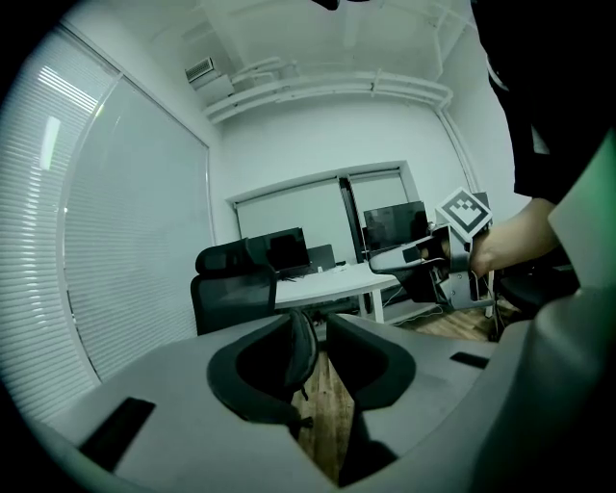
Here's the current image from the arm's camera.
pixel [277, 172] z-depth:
5.4 ft
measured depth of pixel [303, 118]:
5.4 ft
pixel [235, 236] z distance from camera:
5.7 ft
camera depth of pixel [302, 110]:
5.4 ft
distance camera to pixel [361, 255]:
5.8 ft
